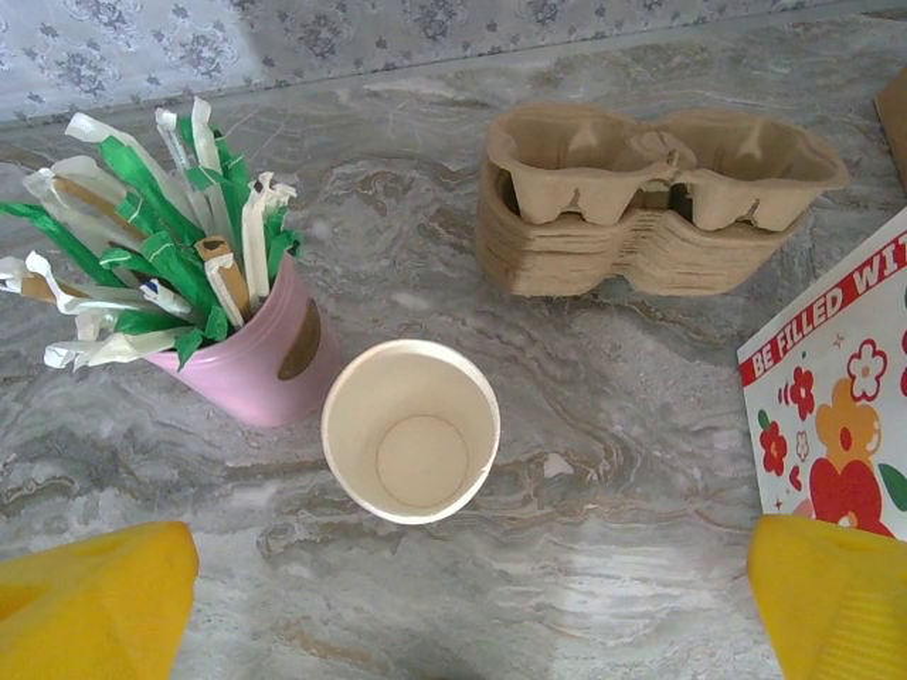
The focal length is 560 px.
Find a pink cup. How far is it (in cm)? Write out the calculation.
Position in the image: (272, 371)
Opposite edges: (210, 400), (322, 316)
Span in the image = √((322 - 210)² + (400 - 316)²) = 140 px
Actual span ≈ 9.2 cm
Depth = focal length × actual span / span in the image = 560 × 9.2 / 140 = 36.8 cm
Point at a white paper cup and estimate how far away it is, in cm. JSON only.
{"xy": [411, 418], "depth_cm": 37.8}
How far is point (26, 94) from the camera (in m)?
0.542
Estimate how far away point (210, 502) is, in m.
0.413
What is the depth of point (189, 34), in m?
0.518
